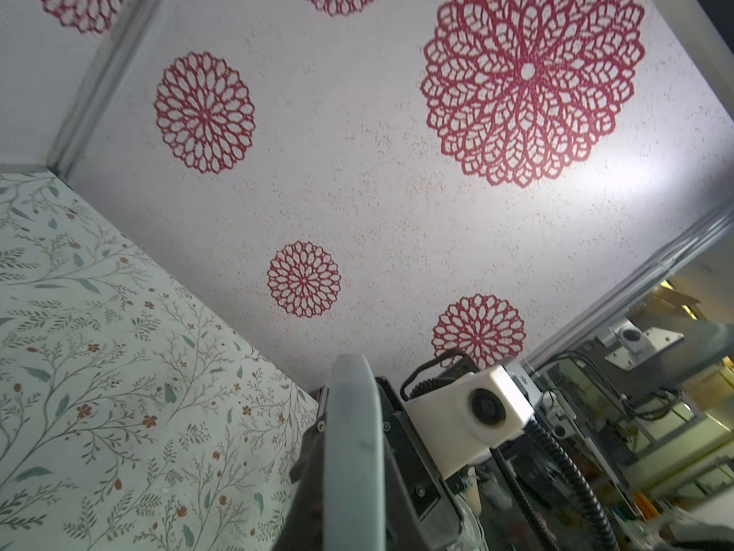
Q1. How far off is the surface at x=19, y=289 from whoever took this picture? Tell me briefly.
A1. 392 millimetres or so.

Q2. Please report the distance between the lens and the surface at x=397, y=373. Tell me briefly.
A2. I'd say 773 millimetres.

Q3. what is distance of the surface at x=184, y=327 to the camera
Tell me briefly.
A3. Roughly 564 millimetres.

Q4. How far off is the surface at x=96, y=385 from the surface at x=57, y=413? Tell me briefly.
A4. I get 51 millimetres.

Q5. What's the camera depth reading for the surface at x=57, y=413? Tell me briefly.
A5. That's 337 millimetres.

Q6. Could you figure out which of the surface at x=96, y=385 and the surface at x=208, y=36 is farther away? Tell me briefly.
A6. I'd go with the surface at x=208, y=36.

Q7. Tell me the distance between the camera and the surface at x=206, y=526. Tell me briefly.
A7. Estimated at 378 millimetres.

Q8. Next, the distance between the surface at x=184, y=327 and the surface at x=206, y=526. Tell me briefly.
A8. They're about 311 millimetres apart.

